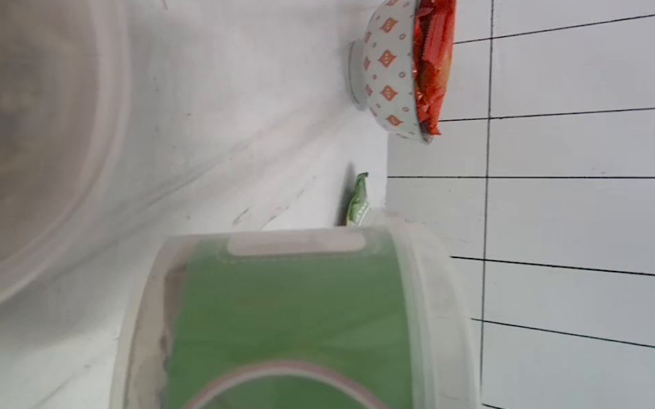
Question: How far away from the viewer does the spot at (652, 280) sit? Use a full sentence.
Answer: Seen from the camera, the spot at (652, 280) lies at a depth of 470mm.

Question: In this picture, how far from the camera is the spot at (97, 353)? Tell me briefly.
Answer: The depth of the spot at (97, 353) is 143mm.

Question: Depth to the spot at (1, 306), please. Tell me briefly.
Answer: The spot at (1, 306) is at a depth of 111mm.

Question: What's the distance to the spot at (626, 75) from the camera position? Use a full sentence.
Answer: Looking through the camera, the spot at (626, 75) is about 461mm away.

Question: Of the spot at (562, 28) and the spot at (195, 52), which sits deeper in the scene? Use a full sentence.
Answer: When the spot at (562, 28) and the spot at (195, 52) are compared by camera distance, the farther is the spot at (562, 28).

